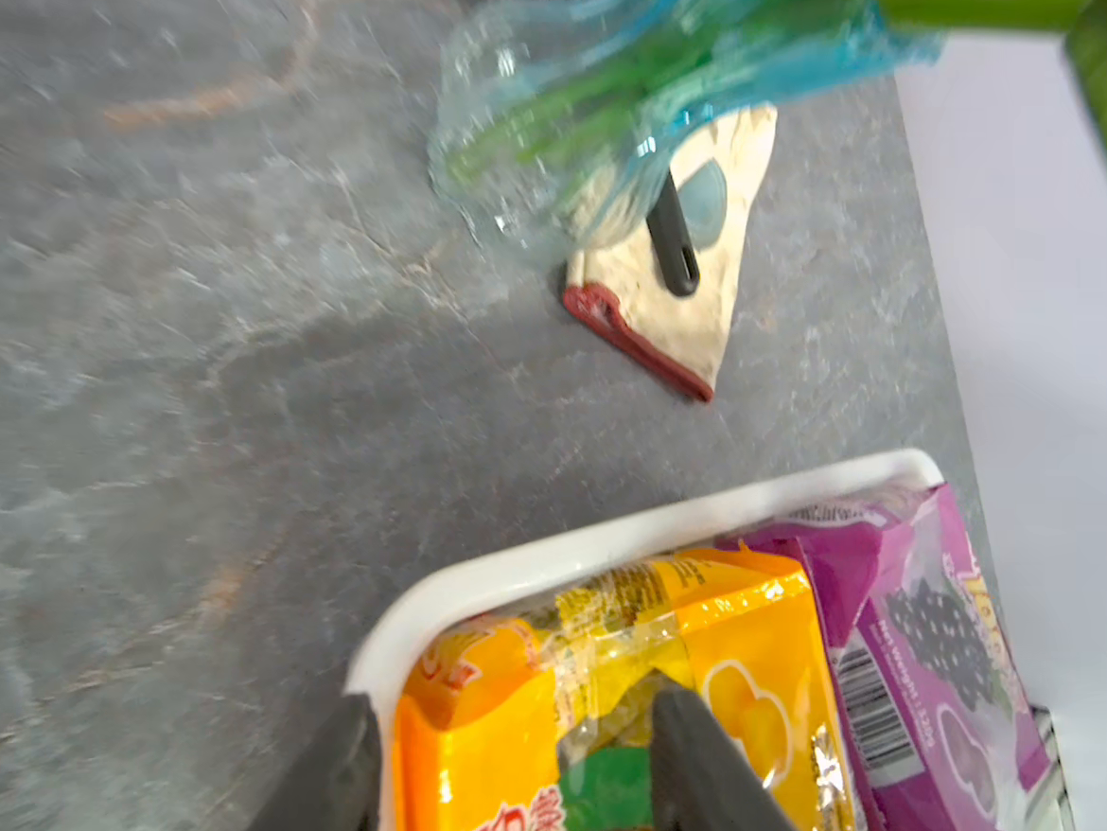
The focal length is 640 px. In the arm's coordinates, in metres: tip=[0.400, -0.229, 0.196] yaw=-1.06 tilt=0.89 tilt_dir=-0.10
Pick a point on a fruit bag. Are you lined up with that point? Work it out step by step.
Fruit bag: at (951, 752)
Where the gripper would land, going straight down: (233, 604)
Gap right in the picture ≈ 0.220 m
Gap up in the picture ≈ -0.051 m
Picture right, in the arm's axes = (cos(yaw), sin(yaw)) = (cos(-1.06), sin(-1.06)) = (0.489, -0.872)
Picture up, in the arm's axes = (-sin(yaw), cos(yaw)) = (0.872, 0.489)
Move = gap right × picture right + gap up × picture up = 0.220 × (0.489, -0.872) + (-0.051) × (0.872, 0.489) = (0.063, -0.217) m
Target = tip + move = (0.400, -0.229) + (0.063, -0.217) = (0.463, -0.446) m
Length of the move = √(0.063² + (-0.217)²) = 0.226 m
Lined up (within 0.02 m)? 0.226 ≥ 0.02, so no
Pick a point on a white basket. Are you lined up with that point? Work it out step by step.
White basket: at (522, 571)
Where the gripper would land, going straight down: (233, 604)
Gap right in the picture ≈ 0.056 m
Gap up in the picture ≈ 0.014 m
Picture right, in the arm's axes = (cos(yaw), sin(yaw)) = (cos(-1.06), sin(-1.06)) = (0.489, -0.872)
Picture up, in the arm's axes = (-sin(yaw), cos(yaw)) = (0.872, 0.489)
Move = gap right × picture right + gap up × picture up = 0.056 × (0.489, -0.872) + 0.014 × (0.872, 0.489) = (0.040, -0.042) m
Target = tip + move = (0.400, -0.229) + (0.040, -0.042) = (0.440, -0.271) m
Length of the move = √(0.040² + (-0.042)²) = 0.058 m
Lined up (within 0.02 m)? 0.058 ≥ 0.02, so no
